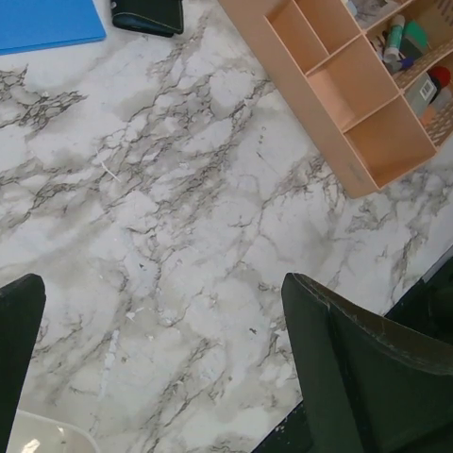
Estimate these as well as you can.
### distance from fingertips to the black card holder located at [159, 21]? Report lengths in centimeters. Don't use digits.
Thirty-six centimetres.

